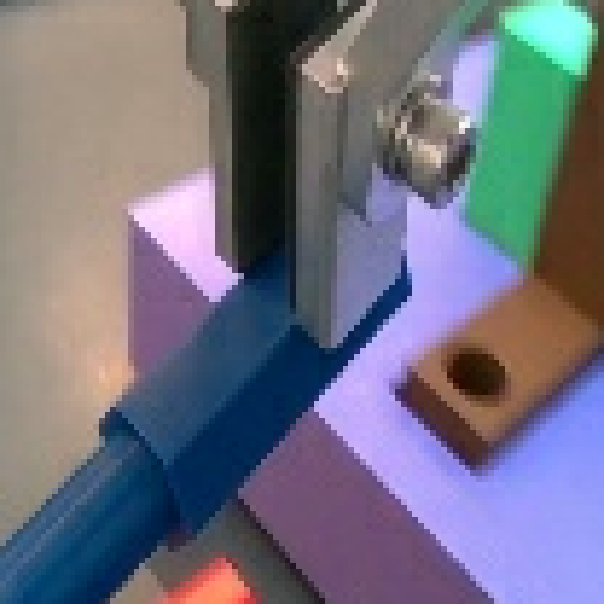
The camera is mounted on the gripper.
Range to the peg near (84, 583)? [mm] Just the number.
131
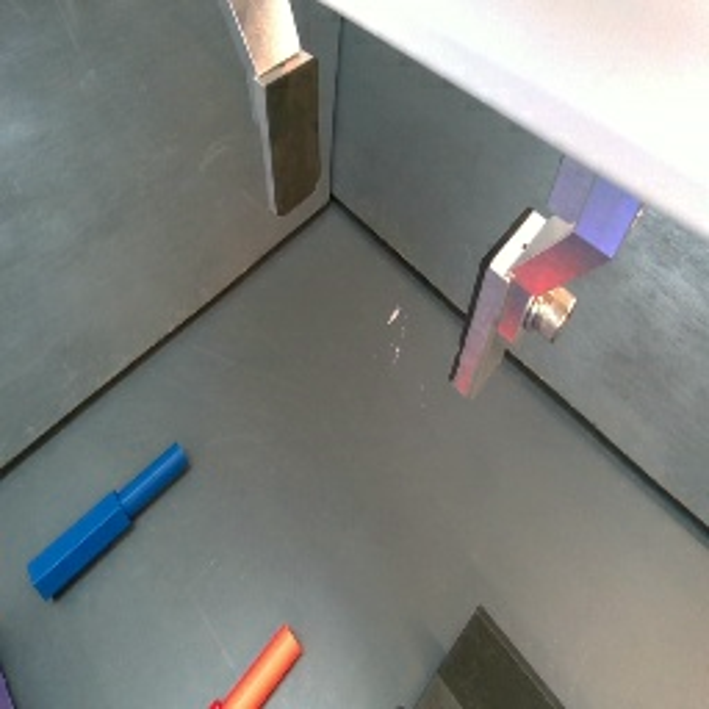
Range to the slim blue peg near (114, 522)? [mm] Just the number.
273
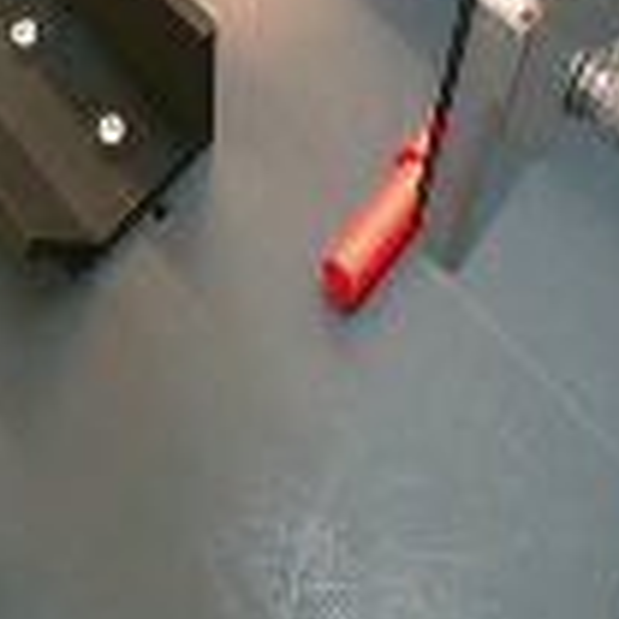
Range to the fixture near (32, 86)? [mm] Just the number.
341
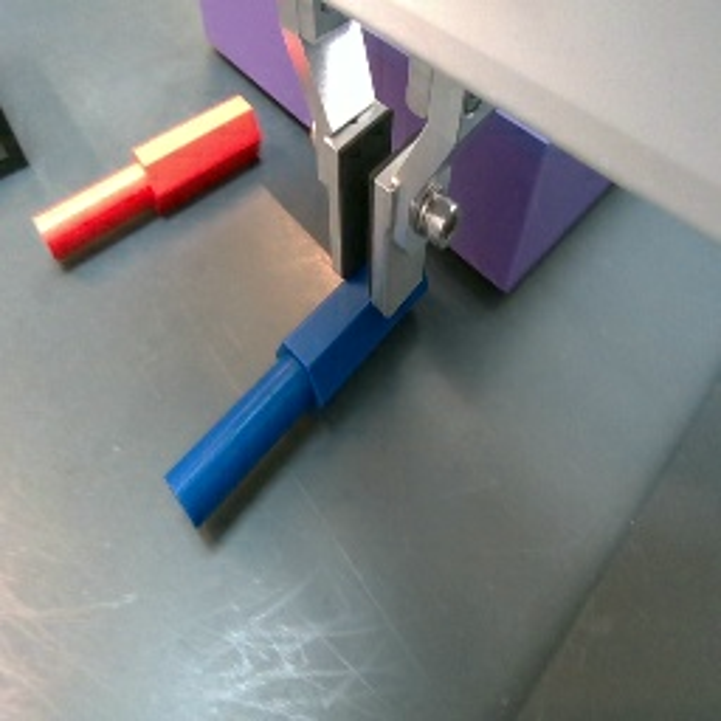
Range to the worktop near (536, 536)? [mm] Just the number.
131
